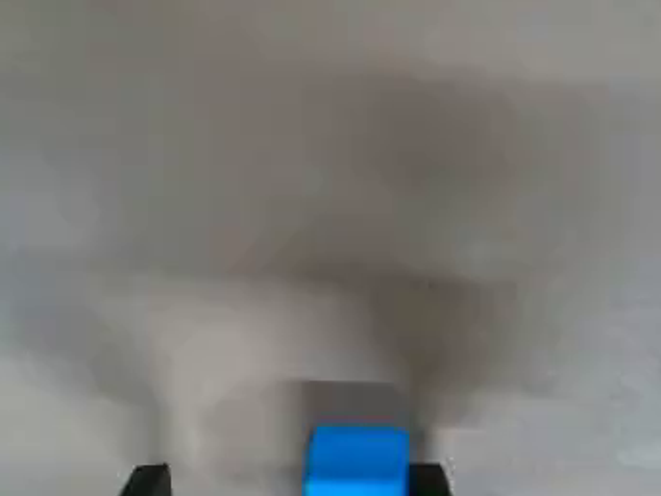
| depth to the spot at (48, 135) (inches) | 6 |
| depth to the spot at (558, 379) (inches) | 6 |
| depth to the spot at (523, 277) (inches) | 6 |
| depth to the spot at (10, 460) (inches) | 7 |
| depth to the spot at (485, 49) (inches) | 5 |
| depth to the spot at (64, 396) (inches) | 6 |
